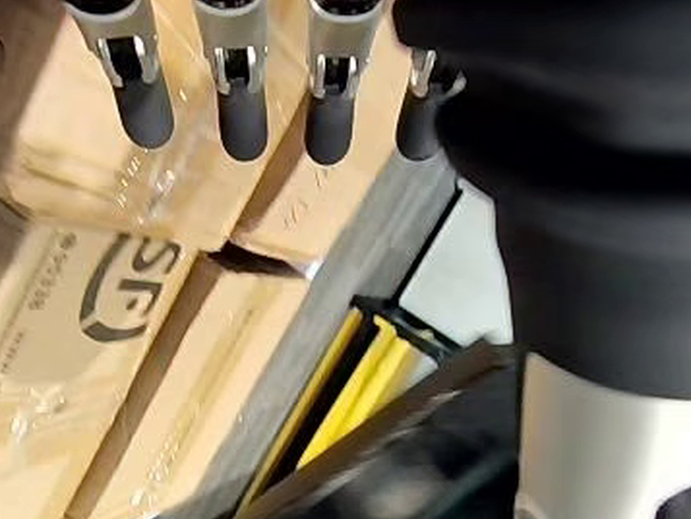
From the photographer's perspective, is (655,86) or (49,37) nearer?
(655,86)

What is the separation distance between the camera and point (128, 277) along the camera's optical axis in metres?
0.314

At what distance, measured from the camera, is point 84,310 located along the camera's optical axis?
297 mm

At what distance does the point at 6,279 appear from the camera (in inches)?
9.60

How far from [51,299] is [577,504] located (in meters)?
0.263

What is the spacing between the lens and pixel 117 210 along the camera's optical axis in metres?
0.267

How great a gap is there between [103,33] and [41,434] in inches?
11.00

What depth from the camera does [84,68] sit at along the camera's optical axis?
21.6cm

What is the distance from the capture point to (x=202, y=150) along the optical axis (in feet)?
0.955

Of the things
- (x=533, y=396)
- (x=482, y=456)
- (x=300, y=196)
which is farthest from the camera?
(x=300, y=196)

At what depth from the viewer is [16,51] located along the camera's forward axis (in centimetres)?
20.4

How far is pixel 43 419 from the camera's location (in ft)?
1.030

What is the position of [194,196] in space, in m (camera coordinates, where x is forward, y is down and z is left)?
(0.305, -0.033, 0.079)

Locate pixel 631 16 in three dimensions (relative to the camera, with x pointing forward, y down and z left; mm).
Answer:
(46, -18, -21)

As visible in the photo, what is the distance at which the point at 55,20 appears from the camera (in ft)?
0.661

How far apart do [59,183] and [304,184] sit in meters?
0.210

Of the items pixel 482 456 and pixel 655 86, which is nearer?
pixel 655 86

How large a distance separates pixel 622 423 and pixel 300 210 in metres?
0.387

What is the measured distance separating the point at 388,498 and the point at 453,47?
15.3 centimetres

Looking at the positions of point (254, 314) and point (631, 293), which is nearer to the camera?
point (631, 293)

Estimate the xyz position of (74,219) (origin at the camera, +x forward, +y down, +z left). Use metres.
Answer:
(0.257, -0.018, 0.121)

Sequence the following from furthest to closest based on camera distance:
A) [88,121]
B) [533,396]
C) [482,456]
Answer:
[88,121] → [482,456] → [533,396]

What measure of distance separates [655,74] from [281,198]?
35.9cm
